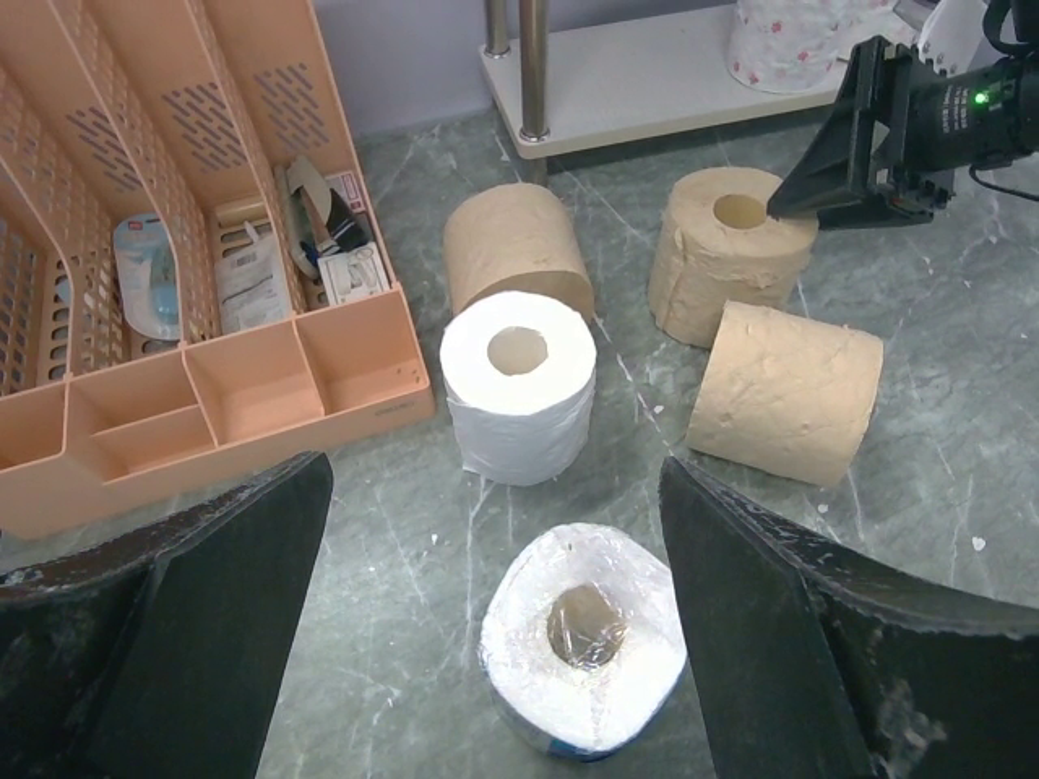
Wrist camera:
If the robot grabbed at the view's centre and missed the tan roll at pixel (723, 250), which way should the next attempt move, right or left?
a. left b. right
b. right
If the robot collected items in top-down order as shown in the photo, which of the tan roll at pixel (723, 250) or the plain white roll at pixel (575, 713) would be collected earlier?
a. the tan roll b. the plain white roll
a. the tan roll
